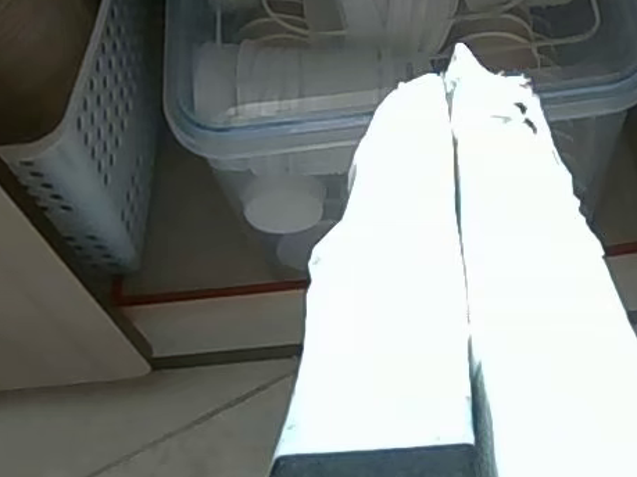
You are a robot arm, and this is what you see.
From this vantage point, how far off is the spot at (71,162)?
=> around 60.6 cm
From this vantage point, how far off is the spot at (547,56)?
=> around 55.2 cm
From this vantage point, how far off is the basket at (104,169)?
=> around 65.4 cm
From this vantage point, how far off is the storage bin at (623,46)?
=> around 50.8 cm
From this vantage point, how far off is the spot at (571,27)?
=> around 57.2 cm
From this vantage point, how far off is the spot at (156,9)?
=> around 72.9 cm
